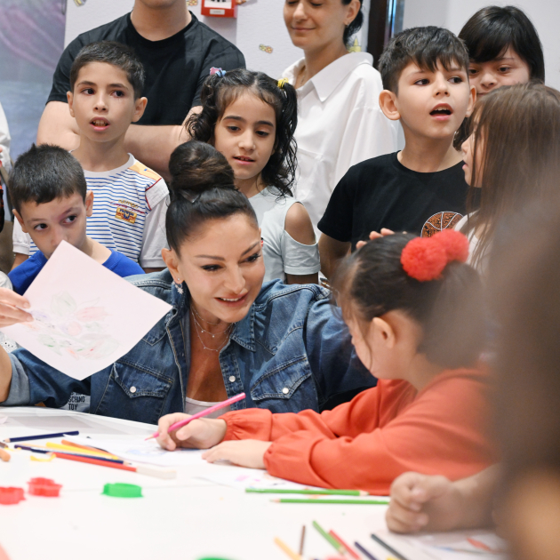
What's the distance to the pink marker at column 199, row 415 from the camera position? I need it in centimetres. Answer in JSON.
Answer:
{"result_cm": 174.5}
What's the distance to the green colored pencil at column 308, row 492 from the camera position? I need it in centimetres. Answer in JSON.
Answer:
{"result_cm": 152.3}
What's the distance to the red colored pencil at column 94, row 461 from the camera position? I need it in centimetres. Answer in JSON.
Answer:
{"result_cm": 162.0}
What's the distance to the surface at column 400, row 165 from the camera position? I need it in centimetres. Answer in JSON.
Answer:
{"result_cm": 253.5}
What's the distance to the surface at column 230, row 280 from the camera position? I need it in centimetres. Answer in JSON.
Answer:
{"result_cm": 199.9}
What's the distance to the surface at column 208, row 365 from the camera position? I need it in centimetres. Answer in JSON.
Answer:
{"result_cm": 209.7}
